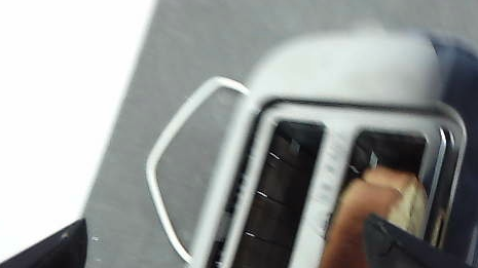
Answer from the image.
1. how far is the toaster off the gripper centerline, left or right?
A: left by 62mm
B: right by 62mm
B
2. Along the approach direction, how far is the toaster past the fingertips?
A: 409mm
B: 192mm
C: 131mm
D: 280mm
C
